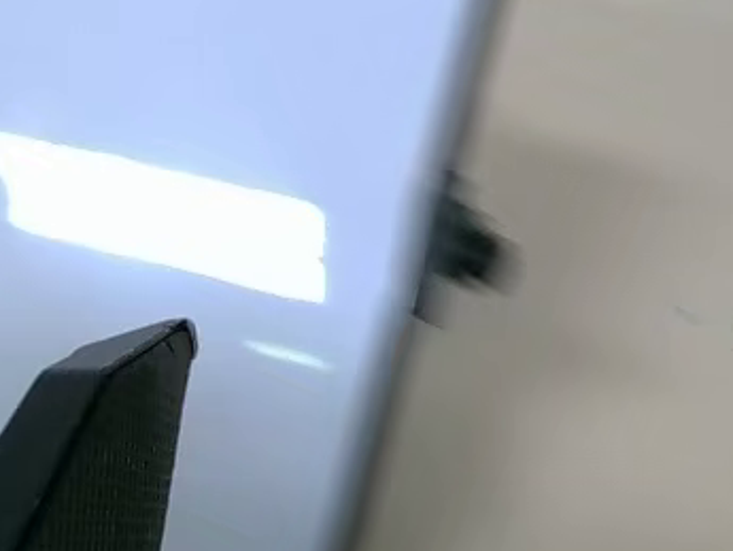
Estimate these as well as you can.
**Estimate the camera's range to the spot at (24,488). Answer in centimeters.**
6.5 cm

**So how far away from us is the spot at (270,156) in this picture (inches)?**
7.8 in

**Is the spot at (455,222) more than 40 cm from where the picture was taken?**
no

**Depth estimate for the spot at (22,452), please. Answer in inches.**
2.7 in

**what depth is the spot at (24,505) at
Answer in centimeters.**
6.3 cm

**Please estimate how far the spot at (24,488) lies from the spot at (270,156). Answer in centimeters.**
14.1 cm

